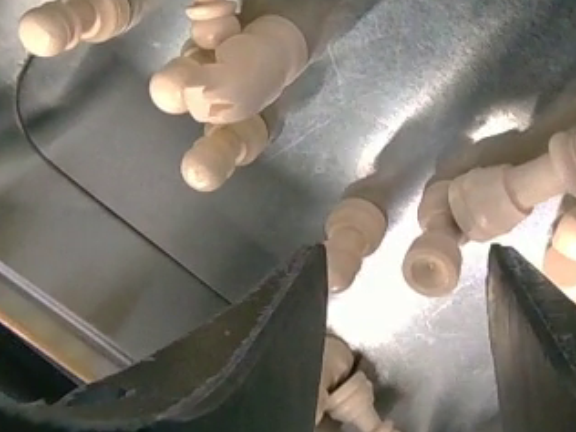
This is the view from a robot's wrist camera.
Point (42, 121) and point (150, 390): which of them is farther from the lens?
Point (42, 121).
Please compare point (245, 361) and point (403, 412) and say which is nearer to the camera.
Point (245, 361).
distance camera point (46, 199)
218 mm.
